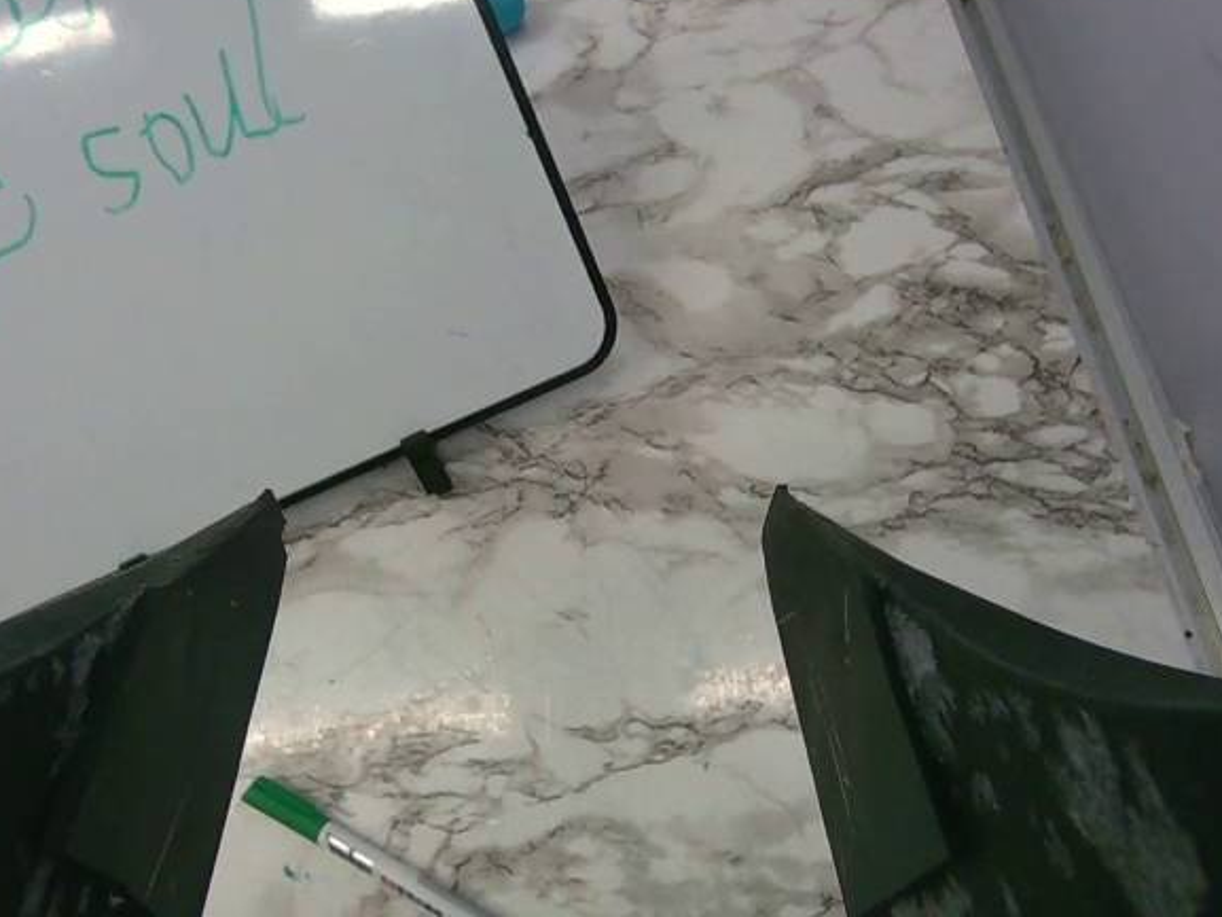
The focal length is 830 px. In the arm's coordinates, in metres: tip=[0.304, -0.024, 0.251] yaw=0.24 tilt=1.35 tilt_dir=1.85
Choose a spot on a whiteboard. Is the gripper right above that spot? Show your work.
Whiteboard: at (225, 223)
Spot straight below the gripper: (640, 707)
Gap right in the image ≈ -0.161 m
Gap up in the image ≈ 0.190 m
Image right, in the arm's axes = (cos(yaw), sin(yaw)) = (cos(0.24), sin(0.24)) = (0.971, 0.238)
Image up, in the arm's axes = (-sin(yaw), cos(yaw)) = (-0.238, 0.971)
Move = gap right * image right + gap up * image up = -0.161 * (0.971, 0.238) + 0.190 * (-0.238, 0.971) = (-0.202, 0.146) m
New position = tip + move = (0.304, -0.024) + (-0.202, 0.146) = (0.102, 0.122) m
Length of the move = sqrt((-0.202)^2 + 0.146^2) = 0.249 m
Lined up (within 0.02 m)? 0.249 >= 0.02, so no
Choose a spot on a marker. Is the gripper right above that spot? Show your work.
Marker: at (272, 799)
Spot straight below the gripper: (640, 707)
Gap right in the image ≈ -0.161 m
Gap up in the image ≈ -0.035 m
Image right, in the arm's axes = (cos(yaw), sin(yaw)) = (cos(0.24), sin(0.24)) = (0.971, 0.238)
Image up, in the arm's axes = (-sin(yaw), cos(yaw)) = (-0.238, 0.971)
Move = gap right * image right + gap up * image up = -0.161 * (0.971, 0.238) + (-0.035) * (-0.238, 0.971) = (-0.148, -0.072) m
New position = tip + move = (0.304, -0.024) + (-0.148, -0.072) = (0.156, -0.096) m
Length of the move = sqrt((-0.148)^2 + (-0.072)^2) = 0.165 m
Lined up (within 0.02 m)? 0.165 >= 0.02, so no
